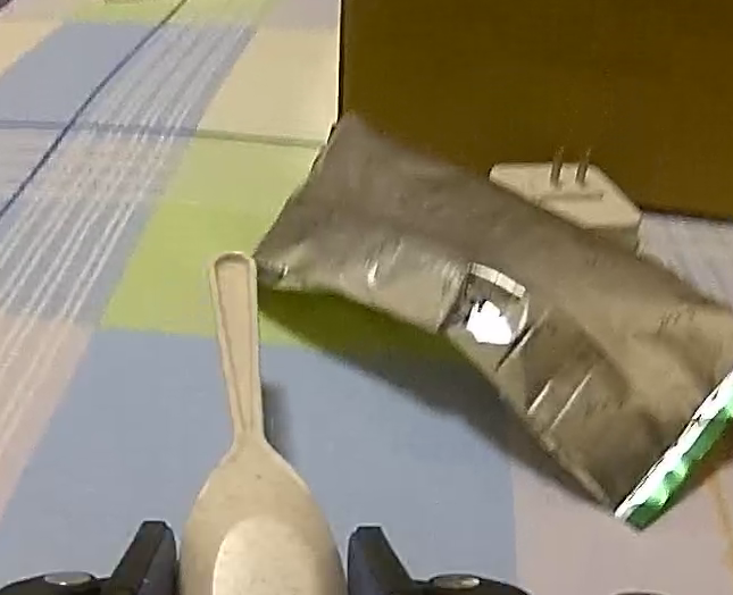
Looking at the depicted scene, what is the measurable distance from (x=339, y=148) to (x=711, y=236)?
0.20m

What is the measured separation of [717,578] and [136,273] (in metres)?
0.24

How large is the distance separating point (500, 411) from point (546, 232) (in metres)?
0.06

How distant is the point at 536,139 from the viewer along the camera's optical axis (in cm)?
39.0

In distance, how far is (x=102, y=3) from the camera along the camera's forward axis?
612 mm

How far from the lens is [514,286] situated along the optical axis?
0.26 metres

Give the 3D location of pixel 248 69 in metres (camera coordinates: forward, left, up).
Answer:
(0.518, 0.072, 0.144)

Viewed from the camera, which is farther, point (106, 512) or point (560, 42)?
point (560, 42)

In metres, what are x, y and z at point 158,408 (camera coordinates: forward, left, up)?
(0.270, 0.068, -0.036)

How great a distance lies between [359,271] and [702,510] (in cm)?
13.6

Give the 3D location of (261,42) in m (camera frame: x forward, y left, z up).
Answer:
(0.561, 0.069, 0.176)

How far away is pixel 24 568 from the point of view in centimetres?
21.1

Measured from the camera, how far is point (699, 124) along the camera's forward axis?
0.38 meters

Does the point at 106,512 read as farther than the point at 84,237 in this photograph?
No

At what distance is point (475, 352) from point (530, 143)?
168mm

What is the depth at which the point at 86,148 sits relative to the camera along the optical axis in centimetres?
42.4

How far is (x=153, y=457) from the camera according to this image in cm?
25.2

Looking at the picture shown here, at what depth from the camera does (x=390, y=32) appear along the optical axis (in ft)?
1.19

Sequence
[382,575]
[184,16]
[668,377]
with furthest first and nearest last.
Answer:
[184,16]
[668,377]
[382,575]

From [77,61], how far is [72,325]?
0.928ft

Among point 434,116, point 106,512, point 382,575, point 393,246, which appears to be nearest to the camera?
point 382,575

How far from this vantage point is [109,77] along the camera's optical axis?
500 millimetres

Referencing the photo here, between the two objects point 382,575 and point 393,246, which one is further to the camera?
point 393,246
